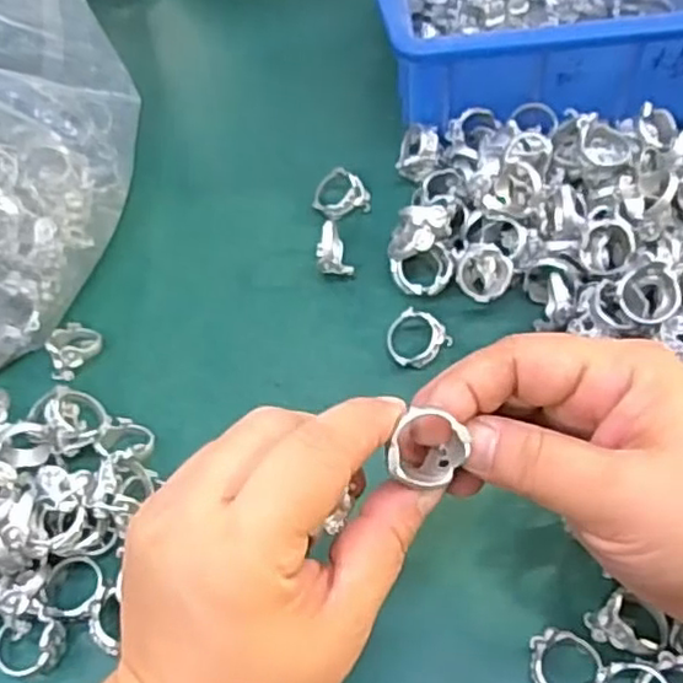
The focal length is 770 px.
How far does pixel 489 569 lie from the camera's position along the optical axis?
11.97 inches

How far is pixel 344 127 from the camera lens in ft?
1.474

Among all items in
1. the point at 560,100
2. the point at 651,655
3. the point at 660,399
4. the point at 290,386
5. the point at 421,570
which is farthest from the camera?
the point at 560,100

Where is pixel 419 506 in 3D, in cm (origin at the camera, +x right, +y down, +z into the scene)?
(2.3, 5.0, 22.9)

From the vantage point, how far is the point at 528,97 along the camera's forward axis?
40.8cm

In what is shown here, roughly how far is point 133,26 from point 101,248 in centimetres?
19.9

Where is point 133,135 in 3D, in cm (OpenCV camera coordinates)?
(-11.9, -11.7, 45.3)

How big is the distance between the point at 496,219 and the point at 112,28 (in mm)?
310

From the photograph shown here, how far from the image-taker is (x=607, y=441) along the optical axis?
22.4cm

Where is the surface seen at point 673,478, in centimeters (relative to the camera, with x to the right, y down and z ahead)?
(8.8, 3.6, 20.2)

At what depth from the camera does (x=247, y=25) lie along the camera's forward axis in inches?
20.14

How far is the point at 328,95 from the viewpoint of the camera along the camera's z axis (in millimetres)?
464

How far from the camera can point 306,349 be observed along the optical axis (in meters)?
0.371

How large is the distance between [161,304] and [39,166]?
9.5 centimetres

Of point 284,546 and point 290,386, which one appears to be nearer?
point 284,546

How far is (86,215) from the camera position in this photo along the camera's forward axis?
1.334ft

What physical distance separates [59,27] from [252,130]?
0.119 m

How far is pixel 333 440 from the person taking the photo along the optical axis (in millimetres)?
202

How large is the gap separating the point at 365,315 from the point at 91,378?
134mm

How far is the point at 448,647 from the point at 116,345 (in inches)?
8.31

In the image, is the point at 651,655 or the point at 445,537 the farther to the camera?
the point at 445,537

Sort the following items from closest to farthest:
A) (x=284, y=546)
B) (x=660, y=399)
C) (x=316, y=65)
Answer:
(x=284, y=546) → (x=660, y=399) → (x=316, y=65)
